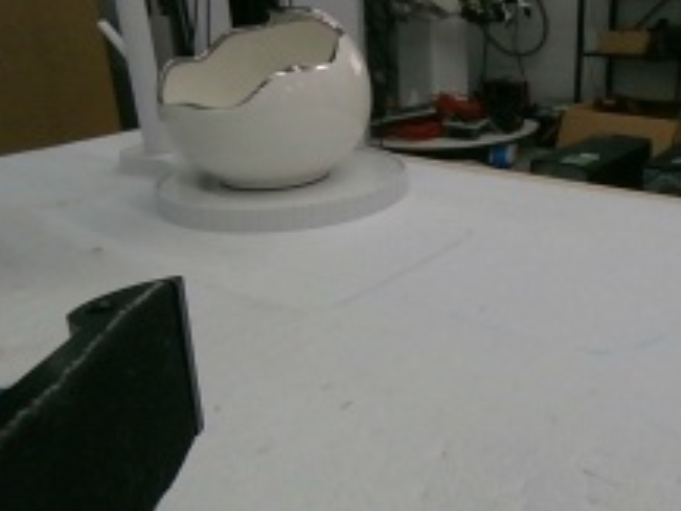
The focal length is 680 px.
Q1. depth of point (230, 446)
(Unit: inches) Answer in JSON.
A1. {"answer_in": 8.7}

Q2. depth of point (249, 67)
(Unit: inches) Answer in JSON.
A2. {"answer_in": 19.8}

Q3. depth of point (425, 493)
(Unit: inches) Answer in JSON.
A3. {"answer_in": 7.4}

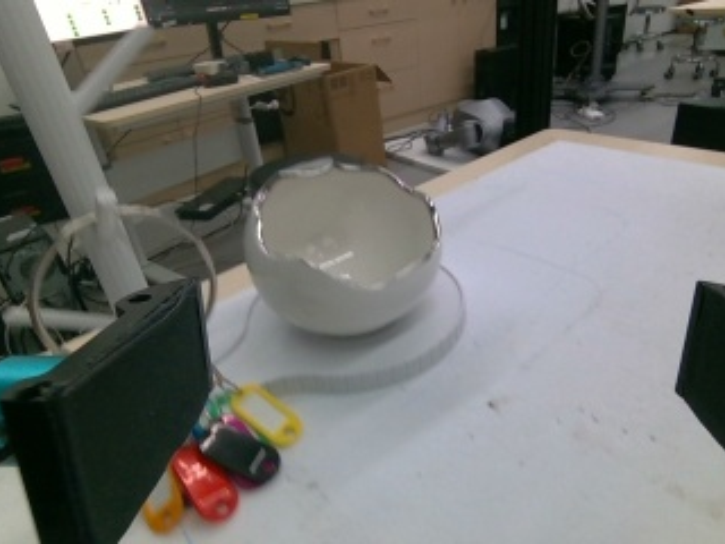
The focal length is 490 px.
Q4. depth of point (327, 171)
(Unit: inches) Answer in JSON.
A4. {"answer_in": 14.3}

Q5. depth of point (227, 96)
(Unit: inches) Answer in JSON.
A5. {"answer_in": 58.9}

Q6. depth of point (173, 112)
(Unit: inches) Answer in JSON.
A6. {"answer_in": 54.1}

